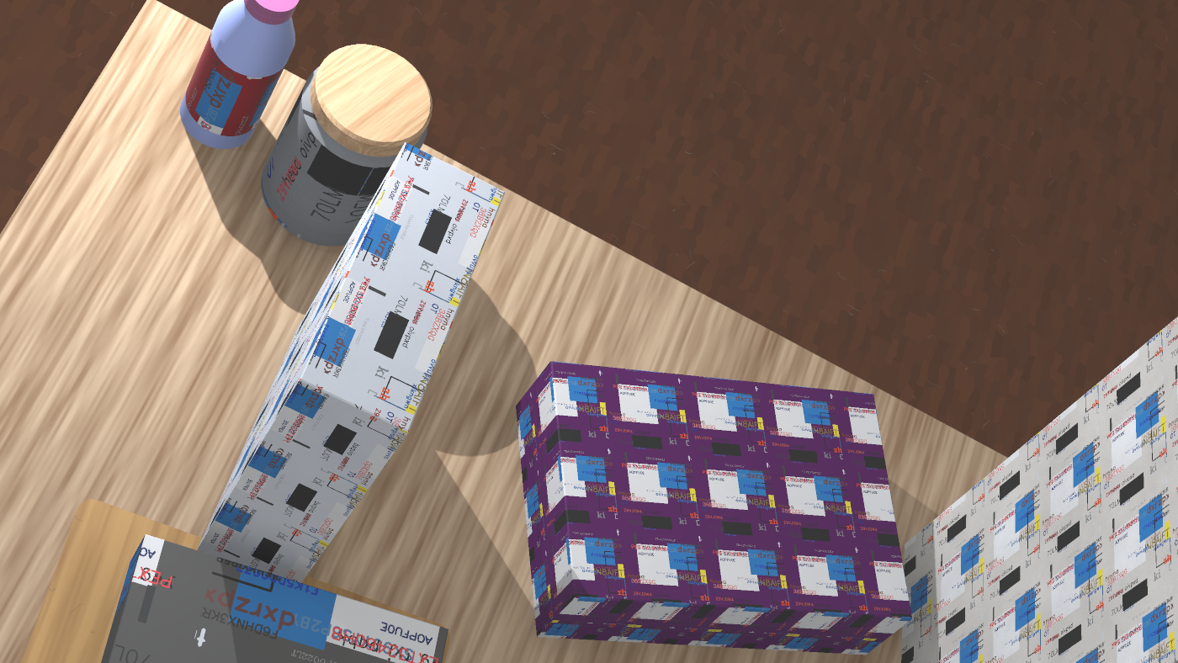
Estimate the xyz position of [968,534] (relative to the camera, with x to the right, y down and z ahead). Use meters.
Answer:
(0.231, 0.124, 1.432)

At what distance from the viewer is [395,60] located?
139.7 cm

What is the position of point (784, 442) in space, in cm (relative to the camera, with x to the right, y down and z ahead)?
(12.0, 6.8, 144.1)

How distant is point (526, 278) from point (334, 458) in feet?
1.069

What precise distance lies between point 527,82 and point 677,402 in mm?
1202

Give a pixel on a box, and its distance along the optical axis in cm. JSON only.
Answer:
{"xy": [355, 368], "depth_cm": 117.3}

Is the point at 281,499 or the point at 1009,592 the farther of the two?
the point at 1009,592

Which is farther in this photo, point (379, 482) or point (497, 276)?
point (497, 276)

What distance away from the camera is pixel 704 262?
2.550 meters

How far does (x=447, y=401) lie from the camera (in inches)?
56.57

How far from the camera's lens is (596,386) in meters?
1.408

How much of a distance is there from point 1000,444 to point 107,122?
1.390m

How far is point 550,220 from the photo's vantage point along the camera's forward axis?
1534 millimetres

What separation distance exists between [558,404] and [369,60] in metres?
0.231

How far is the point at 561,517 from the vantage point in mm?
1364

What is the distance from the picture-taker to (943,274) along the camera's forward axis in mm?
2674

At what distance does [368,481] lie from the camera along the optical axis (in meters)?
1.216

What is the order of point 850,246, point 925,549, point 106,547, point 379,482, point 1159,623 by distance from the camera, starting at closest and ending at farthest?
point 1159,623 → point 106,547 → point 379,482 → point 925,549 → point 850,246
